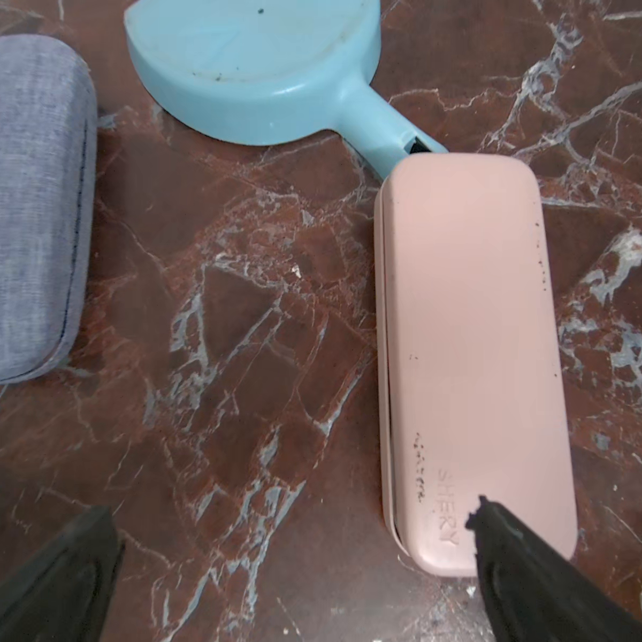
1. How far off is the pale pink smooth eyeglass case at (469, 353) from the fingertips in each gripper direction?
7.1 centimeters right / 1.0 centimeters up / 6.3 centimeters forward.
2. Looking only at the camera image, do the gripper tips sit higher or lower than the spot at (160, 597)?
Higher.
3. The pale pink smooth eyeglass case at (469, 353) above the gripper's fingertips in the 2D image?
Yes.
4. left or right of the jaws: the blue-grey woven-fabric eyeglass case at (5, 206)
Left.
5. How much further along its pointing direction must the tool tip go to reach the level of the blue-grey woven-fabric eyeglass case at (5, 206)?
Roughly 9.2 centimeters.
